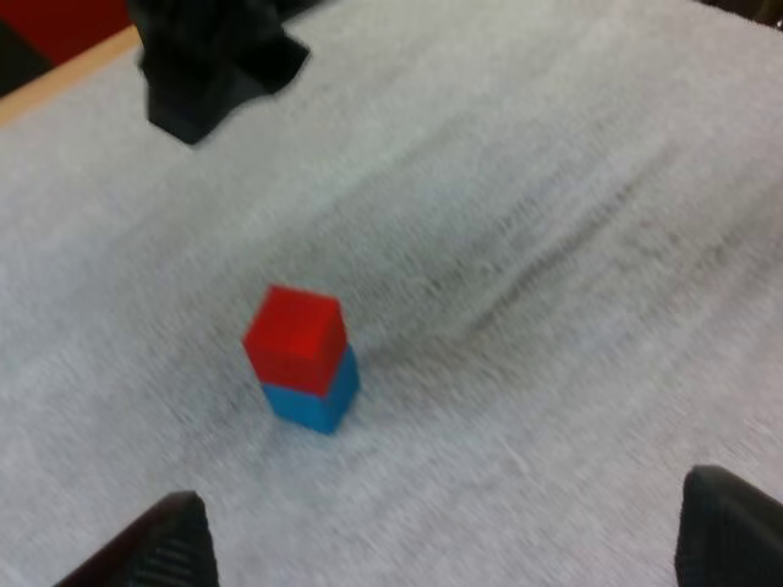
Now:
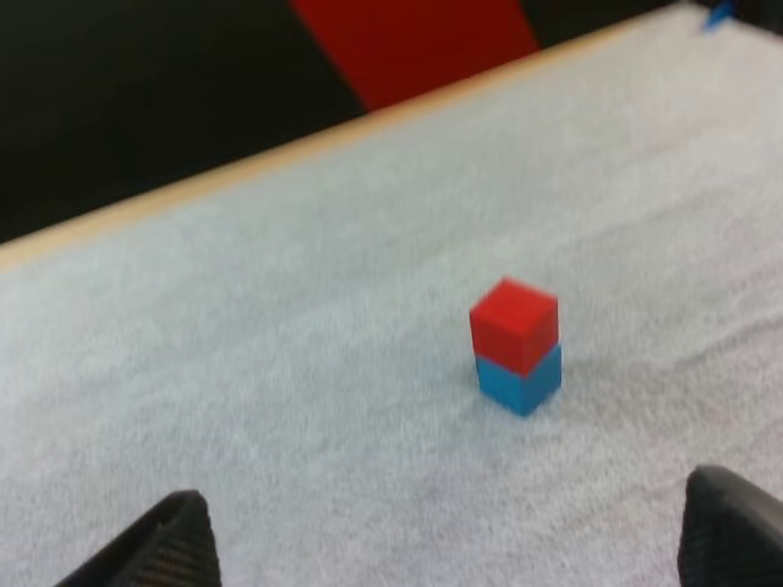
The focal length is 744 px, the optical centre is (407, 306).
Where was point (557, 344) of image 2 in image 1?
[347, 347]
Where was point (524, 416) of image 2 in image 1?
[331, 433]
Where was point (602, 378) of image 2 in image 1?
[401, 365]
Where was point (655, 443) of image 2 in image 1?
[470, 427]
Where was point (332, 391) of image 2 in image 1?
[94, 463]
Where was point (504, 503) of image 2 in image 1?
[335, 545]
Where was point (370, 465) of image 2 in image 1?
hidden
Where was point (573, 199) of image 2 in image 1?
[316, 151]
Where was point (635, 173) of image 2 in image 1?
[374, 107]
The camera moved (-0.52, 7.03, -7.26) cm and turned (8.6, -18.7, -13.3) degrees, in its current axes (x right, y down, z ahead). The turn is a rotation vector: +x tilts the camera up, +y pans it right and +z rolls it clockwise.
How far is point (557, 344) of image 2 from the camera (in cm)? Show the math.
Same point in image 1: (347, 347)
Lens distortion: small
With the camera's turn undone = (347, 347) rotated by (-8.6, 18.7, 13.3) degrees = (571, 477)
Disparity in y = 477 − 344 = 133 px
Pixels from centre = 477 − 306 = 171 px
Depth = (focal length × move down − pixels from centre × move ahead) ÷ disparity = (744 × 7.03 − 171 × (-7.26)) ÷ 133 = (5230.32 − (-1241.46)) ÷ 133 = 6471.78 ÷ 133 = 48.7 cm
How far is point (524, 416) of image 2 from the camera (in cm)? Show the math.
Same point in image 1: (331, 433)
Lens distortion: small
With the camera's turn undone = (331, 433) rotated by (-8.6, 18.7, 13.3) degrees = (534, 561)
Disparity in y = 561 − 416 = 145 px
Pixels from centre = 561 − 306 = 255 px
Depth = (focal length × move down − pixels from centre × move ahead) ÷ disparity = (744 × 7.03 − 255 × (-7.26)) ÷ 145 = (5230.32 − (-1851.3)) ÷ 145 = 7081.62 ÷ 145 = 48.8 cm
